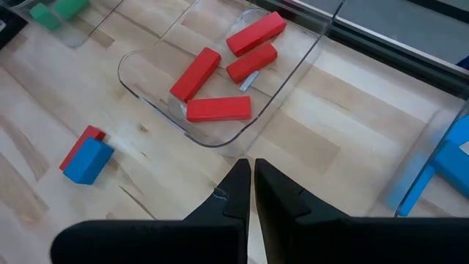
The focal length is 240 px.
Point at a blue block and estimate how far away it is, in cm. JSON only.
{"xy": [89, 161], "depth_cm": 32.6}
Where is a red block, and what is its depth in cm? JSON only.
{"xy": [186, 87], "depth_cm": 35.1}
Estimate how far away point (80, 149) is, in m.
0.334
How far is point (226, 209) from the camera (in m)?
0.063
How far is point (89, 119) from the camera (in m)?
0.382
